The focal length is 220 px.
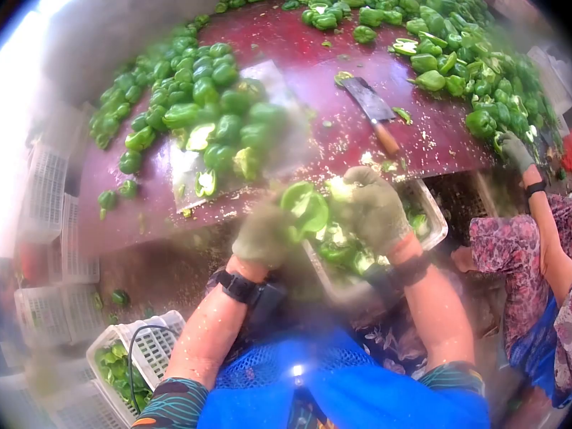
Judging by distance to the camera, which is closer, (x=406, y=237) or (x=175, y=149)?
(x=406, y=237)

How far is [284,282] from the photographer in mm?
434

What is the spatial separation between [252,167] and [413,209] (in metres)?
0.448

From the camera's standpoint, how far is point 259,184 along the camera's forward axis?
527 millimetres

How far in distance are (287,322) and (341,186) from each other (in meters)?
0.290

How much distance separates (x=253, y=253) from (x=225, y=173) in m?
0.307

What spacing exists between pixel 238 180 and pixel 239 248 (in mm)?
281

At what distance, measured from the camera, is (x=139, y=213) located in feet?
1.895

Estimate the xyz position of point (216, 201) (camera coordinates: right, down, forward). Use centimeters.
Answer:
(-17.7, -3.4, 54.3)

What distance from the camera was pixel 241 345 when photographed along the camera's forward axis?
0.323 metres

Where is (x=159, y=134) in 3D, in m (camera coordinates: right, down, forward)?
(-0.417, -0.272, 0.614)

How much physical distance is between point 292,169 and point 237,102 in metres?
0.237

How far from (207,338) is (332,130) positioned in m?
0.520

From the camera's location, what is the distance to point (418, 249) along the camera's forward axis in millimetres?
266

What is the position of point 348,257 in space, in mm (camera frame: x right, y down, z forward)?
(144, 97, 488)

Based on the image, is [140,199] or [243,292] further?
[140,199]

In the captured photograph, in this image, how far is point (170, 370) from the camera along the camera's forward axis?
0.711ft

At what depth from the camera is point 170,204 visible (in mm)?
559

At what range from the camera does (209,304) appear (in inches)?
11.28

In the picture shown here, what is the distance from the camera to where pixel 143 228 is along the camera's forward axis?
0.567m
